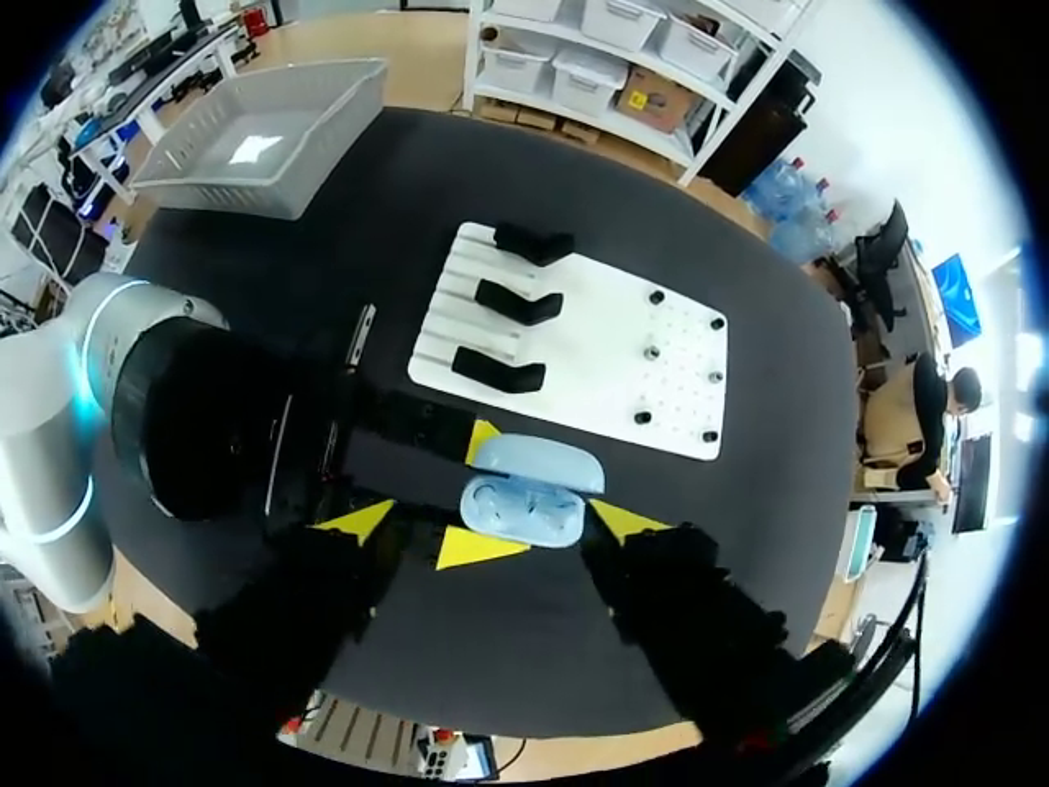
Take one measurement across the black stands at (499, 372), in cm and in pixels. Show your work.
Real span ≈ 6.5 cm
Edges: (452, 363), (542, 382)
Span in pixels = √((542 - 452)² + (382 - 363)²) = 92 px
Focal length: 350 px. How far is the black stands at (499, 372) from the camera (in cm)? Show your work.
Depth = focal length × real span / span in pixels = 350 × 6.5 / 92 = 24.7 cm
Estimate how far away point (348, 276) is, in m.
0.283
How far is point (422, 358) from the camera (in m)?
0.269
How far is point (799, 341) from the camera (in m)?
0.345
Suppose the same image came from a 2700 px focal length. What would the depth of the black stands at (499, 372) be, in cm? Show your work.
Depth = focal length × real span / span in pixels = 2700 × 6.5 / 92 = 190.8 cm
